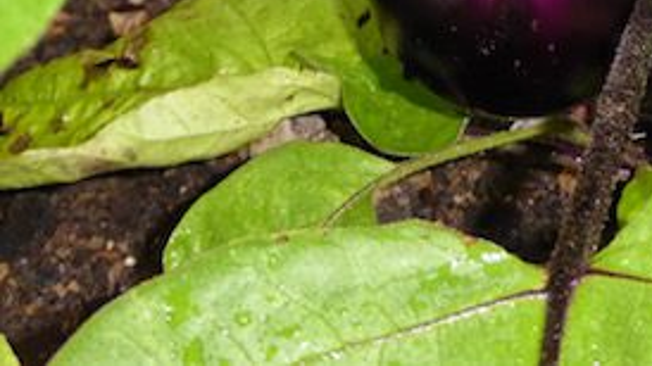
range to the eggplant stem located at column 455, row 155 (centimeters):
84.8
